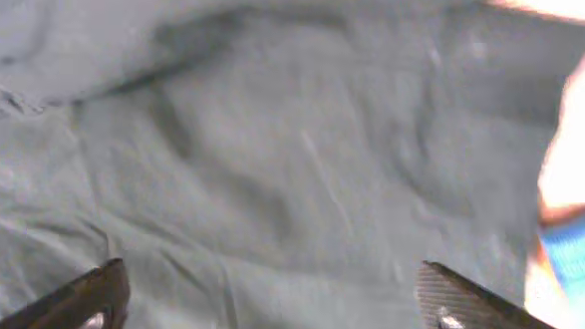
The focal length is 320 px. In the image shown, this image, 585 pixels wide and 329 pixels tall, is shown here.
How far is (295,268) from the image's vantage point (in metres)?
0.217

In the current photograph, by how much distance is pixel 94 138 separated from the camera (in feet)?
0.753

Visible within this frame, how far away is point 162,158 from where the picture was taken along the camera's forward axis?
218 millimetres

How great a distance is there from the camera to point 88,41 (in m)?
0.203

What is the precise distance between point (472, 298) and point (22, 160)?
12.92 inches

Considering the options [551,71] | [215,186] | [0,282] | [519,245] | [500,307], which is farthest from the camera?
[0,282]

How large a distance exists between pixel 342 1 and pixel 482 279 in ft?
0.547

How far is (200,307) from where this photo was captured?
257mm

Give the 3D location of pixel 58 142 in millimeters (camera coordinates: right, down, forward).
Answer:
(-182, -17, 241)

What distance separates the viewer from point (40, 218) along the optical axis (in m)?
0.279

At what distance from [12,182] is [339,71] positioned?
0.299 metres

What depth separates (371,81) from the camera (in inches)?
6.50

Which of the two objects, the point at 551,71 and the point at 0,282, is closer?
the point at 551,71

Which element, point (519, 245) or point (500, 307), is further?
point (519, 245)

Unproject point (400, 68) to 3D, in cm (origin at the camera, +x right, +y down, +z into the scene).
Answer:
(5.3, -4.7, 15.9)

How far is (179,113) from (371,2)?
0.128 meters

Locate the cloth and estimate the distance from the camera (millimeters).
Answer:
(282, 159), 193 millimeters

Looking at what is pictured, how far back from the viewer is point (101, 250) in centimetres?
26.9
